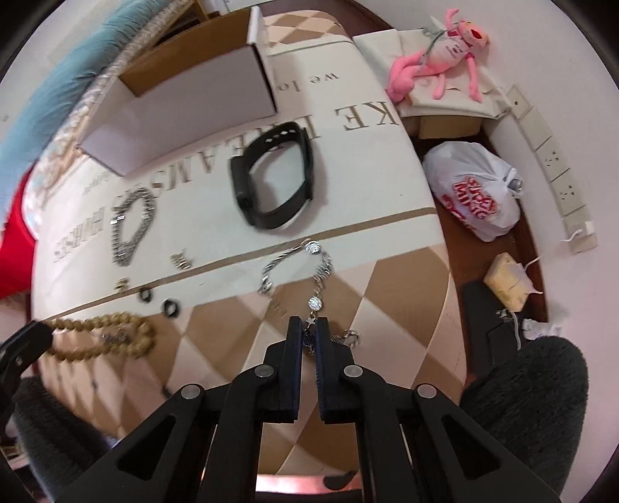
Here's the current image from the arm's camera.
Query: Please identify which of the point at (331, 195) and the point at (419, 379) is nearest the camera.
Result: The point at (419, 379)
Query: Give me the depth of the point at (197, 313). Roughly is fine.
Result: 14 cm
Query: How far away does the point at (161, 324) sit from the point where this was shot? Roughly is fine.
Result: 15 cm
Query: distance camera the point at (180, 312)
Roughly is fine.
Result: 15 cm
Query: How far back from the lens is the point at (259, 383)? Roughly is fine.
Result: 7 cm
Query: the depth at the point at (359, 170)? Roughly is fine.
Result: 15 cm
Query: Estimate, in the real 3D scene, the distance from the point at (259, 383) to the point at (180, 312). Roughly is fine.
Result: 11 cm
